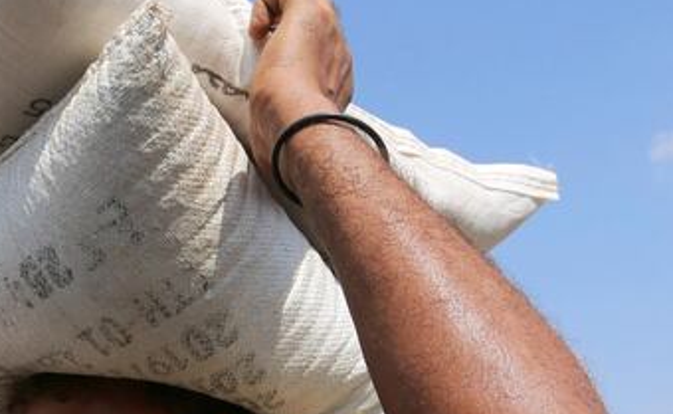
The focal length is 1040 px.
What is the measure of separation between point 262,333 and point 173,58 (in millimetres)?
408

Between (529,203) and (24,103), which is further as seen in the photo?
(529,203)

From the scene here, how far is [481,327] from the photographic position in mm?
946

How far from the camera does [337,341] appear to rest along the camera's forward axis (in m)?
1.51

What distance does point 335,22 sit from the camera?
1.46 meters

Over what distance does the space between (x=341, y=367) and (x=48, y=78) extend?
0.61 metres

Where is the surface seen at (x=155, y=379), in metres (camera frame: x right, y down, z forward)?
(-0.28, 0.26, 1.55)

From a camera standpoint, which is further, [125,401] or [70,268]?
[125,401]

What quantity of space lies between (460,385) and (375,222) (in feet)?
0.64

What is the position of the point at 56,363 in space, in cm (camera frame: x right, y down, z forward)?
(-43, 24, 155)

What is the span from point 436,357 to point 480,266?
0.42 ft

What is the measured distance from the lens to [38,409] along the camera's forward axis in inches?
67.0

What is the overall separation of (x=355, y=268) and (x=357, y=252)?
0.02 m

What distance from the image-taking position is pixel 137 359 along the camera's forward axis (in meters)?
1.49

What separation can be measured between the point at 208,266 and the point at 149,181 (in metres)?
0.15

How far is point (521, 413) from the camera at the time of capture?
2.92 ft

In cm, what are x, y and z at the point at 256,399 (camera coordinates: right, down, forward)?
(-12, 29, 157)

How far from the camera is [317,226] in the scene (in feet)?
3.57

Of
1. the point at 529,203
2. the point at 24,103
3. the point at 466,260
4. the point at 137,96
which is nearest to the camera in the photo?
the point at 466,260

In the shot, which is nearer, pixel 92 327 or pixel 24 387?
pixel 92 327

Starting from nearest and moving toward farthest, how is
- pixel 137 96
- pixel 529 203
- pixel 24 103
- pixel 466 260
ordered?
pixel 466 260
pixel 137 96
pixel 24 103
pixel 529 203

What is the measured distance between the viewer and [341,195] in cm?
107

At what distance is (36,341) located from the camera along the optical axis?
4.90 ft
